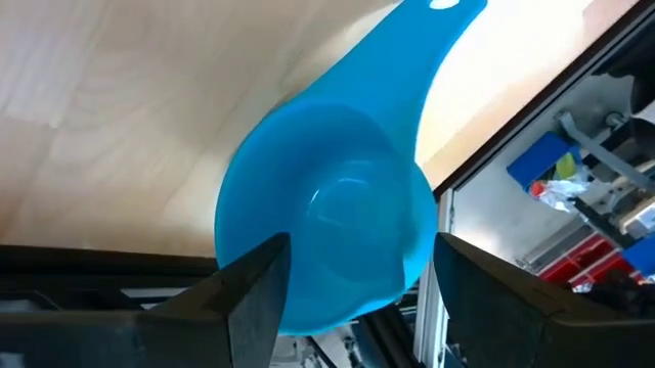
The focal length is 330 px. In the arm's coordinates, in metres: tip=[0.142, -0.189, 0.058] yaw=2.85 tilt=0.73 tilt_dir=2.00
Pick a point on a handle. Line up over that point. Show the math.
Handle: at (379, 81)
Spot straight below the gripper: (301, 164)
Gap right in the picture ≈ 0.035 m
Gap up in the picture ≈ 0.026 m
Picture right, in the arm's axes = (cos(yaw), sin(yaw)) = (cos(2.85), sin(2.85)) = (-0.958, 0.287)
Picture up, in the arm's axes = (-sin(yaw), cos(yaw)) = (-0.287, -0.958)
Move = gap right * picture right + gap up * picture up = 0.035 * (-0.958, 0.287) + 0.026 * (-0.287, -0.958) = (-0.041, -0.015) m
Goal = tip + move = (0.142, -0.189) + (-0.041, -0.015) = (0.101, -0.204) m
Distance to move = sqrt((-0.041)^2 + (-0.015)^2) = 0.044 m
Lined up before the move (within 0.02 m)? 0.044 >= 0.02, so no
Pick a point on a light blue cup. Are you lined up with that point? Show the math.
Light blue cup: at (323, 182)
Spot straight below the gripper: (301, 164)
Gap right in the picture ≈ 0.005 m
Gap up in the picture ≈ -0.007 m
Picture right, in the arm's axes = (cos(yaw), sin(yaw)) = (cos(2.85), sin(2.85)) = (-0.958, 0.287)
Picture up, in the arm's axes = (-sin(yaw), cos(yaw)) = (-0.287, -0.958)
Move = gap right * picture right + gap up * picture up = 0.005 * (-0.958, 0.287) + (-0.007) * (-0.287, -0.958) = (-0.003, 0.008) m
Goal = tip + move = (0.142, -0.189) + (-0.003, 0.008) = (0.139, -0.181) m
Distance to move = sqrt((-0.003)^2 + 0.008^2) = 0.009 m
Lined up (within 0.02 m)? 0.009 < 0.02, so yes
